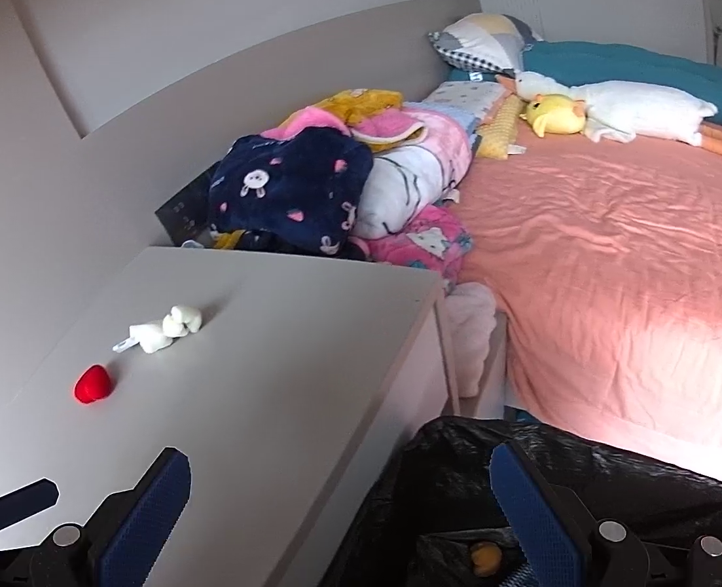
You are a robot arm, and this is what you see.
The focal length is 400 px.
Give the depth of pixel (162, 335) relative to the camera.
(1) 0.235 m
(2) 0.359 m
Answer: (2) 0.359 m
Give the depth of the pink sheet at (667, 267) relative to the camera.
(1) 0.385 m
(2) 0.233 m
(3) 0.141 m
(4) 0.637 m
Answer: (4) 0.637 m
Give the depth of the white plush duck at (167, 327) relative to the camera.
(1) 0.714 m
(2) 0.178 m
(3) 0.357 m
Answer: (3) 0.357 m
Give the depth of pixel (655, 453) relative to the camera.
(1) 0.094 m
(2) 0.181 m
(3) 0.672 m
(4) 0.348 m
Answer: (3) 0.672 m
